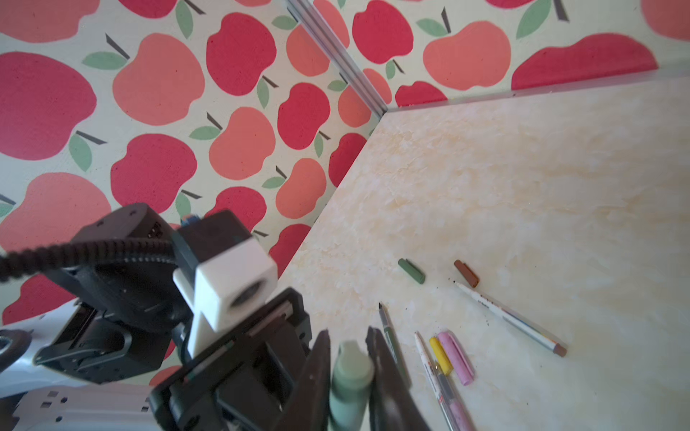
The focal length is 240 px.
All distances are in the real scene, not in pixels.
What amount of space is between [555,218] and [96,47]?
832 millimetres

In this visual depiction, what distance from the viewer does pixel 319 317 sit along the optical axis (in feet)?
1.672

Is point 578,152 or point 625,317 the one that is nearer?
point 625,317

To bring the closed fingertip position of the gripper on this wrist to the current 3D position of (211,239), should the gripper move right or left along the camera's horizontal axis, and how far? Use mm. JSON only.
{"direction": "left", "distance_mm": 66}

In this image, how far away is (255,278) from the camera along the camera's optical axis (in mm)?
112

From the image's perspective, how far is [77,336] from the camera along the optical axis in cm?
20.0

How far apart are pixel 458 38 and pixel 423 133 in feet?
0.604

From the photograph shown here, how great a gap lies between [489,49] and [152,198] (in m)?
0.779

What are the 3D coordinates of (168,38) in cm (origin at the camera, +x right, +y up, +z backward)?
(-39.4, 33.7, -52.2)

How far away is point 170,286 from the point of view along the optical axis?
0.181 metres

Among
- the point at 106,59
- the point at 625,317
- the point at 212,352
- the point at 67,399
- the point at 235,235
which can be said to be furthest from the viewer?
the point at 106,59

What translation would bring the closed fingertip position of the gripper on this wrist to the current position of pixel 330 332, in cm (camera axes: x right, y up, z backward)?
(-3.4, -18.2, -37.4)

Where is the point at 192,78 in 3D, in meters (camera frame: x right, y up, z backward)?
(-0.363, 0.275, -0.558)

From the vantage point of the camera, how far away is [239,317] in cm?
12.3

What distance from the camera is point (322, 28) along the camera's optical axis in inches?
26.16

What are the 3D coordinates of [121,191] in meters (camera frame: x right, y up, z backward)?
(-0.505, 0.026, -0.534)

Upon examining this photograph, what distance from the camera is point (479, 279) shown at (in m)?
0.333

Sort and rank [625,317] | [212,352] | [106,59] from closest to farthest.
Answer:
[212,352] → [625,317] → [106,59]

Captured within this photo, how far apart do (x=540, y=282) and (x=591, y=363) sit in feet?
0.262

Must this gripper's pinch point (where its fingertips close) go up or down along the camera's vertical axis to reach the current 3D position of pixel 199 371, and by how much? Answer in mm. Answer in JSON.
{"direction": "down", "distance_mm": 41}

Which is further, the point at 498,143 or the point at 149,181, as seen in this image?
the point at 149,181

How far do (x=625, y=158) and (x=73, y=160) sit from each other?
2.984ft

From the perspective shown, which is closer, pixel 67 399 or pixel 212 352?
pixel 212 352

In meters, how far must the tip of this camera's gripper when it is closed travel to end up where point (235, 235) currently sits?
0.073

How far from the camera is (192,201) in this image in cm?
60.7

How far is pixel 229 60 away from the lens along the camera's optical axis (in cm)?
59.0
